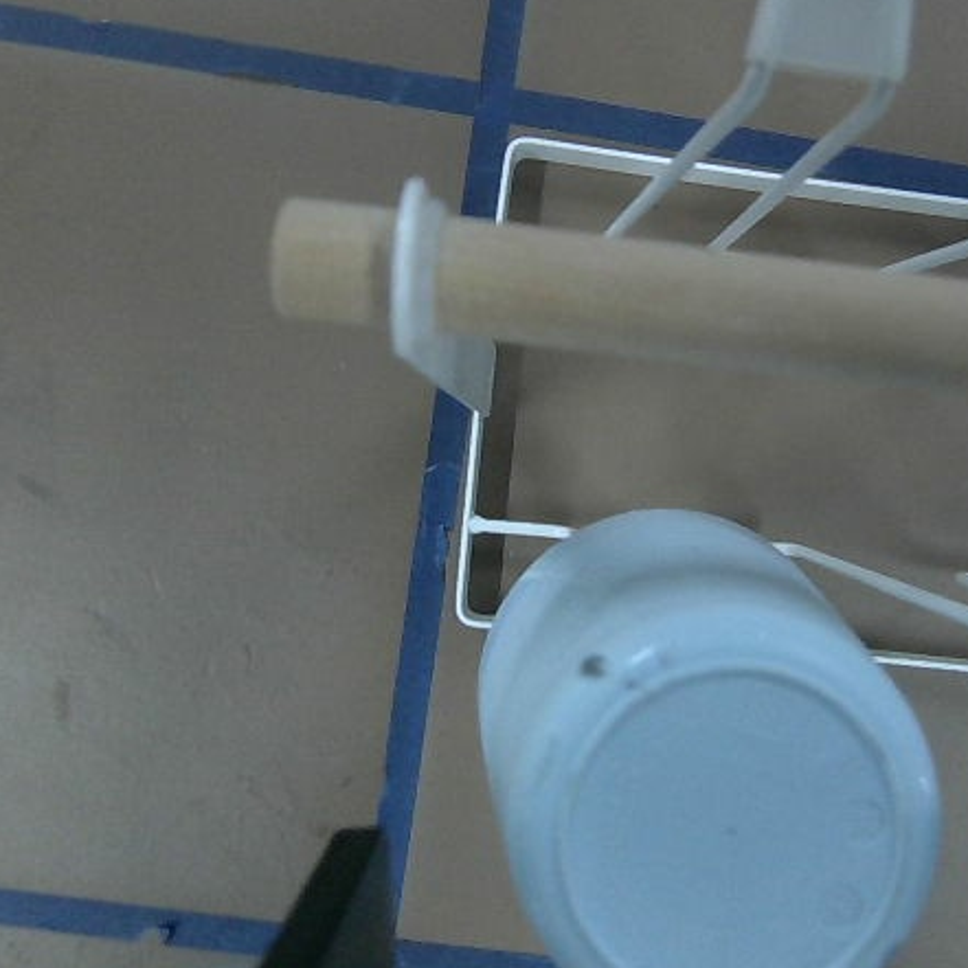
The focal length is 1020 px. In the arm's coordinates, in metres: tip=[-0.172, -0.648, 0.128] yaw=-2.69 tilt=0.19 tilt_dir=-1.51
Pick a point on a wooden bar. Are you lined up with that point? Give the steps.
Wooden bar: at (835, 314)
Going straight down, the gripper lands at: (694, 843)
Error right in the image ≈ 0.010 m
Error up in the image ≈ 0.072 m
Image right, in the arm's axes = (cos(yaw), sin(yaw)) = (cos(-2.69), sin(-2.69)) = (-0.900, -0.436)
Image up, in the arm's axes = (-sin(yaw), cos(yaw)) = (0.436, -0.900)
Move = error right × image right + error up × image up = 0.010 × (-0.900, -0.436) + 0.072 × (0.436, -0.900) = (0.022, -0.069) m
Target = tip + move = (-0.172, -0.648) + (0.022, -0.069) = (-0.150, -0.717) m
Distance to move = √(0.022² + (-0.069)²) = 0.072 m
Lined up (within 0.02 m)? 0.072 ≥ 0.02, so no
